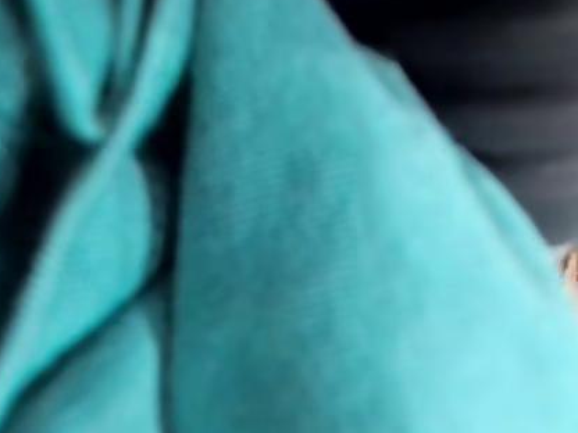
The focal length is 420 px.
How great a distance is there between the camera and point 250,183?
45mm

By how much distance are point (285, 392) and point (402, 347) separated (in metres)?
0.014

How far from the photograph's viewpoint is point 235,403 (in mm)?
44

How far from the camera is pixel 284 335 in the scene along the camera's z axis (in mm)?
43

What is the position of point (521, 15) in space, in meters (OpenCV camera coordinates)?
(0.036, -0.031, 0.066)

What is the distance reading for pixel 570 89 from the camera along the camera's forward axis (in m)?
0.074

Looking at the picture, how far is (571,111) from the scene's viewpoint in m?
0.077

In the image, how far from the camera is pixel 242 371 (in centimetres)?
4.3

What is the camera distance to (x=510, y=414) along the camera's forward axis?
0.177ft

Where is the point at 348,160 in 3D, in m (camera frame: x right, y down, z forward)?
(0.006, -0.006, 0.045)

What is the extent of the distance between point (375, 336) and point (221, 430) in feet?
0.065

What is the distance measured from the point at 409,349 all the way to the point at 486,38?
0.051 metres

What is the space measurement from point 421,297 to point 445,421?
1.4cm

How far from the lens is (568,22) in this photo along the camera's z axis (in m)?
0.066

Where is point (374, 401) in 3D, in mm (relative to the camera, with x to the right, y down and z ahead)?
(9, 20, 45)

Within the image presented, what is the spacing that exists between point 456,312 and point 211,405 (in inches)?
1.22

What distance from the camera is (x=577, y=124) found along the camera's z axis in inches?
3.12
